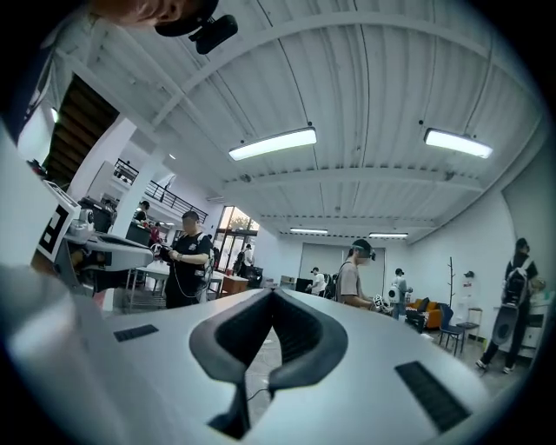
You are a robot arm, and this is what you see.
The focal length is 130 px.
Work out how far the surface at (x=171, y=175) is from the camera's viewpoint. Report lengths in metres. A rough figure will do. Answer: 6.9 m
please estimate depth for the surface at (x=311, y=152)
Report lengths in metres. A rough figure will do. Answer: 1.8 m
Work out how far the surface at (x=171, y=175) is from the surface at (x=311, y=152). Report lengths in metres. A rough figure will do. Answer: 9.1 m
Need to know the nearer one: the surface at (x=233, y=177) or the surface at (x=366, y=145). Answer: The surface at (x=366, y=145)
In terms of distance from the camera, by what margin does the surface at (x=255, y=249) exceed the surface at (x=210, y=141), in metres? A rough figure will do. Answer: 3.8 m
Tell me how far into the scene the surface at (x=304, y=184) sits, measured from the camera. Report lengths in metres. A rough figure will do. Answer: 2.6 m
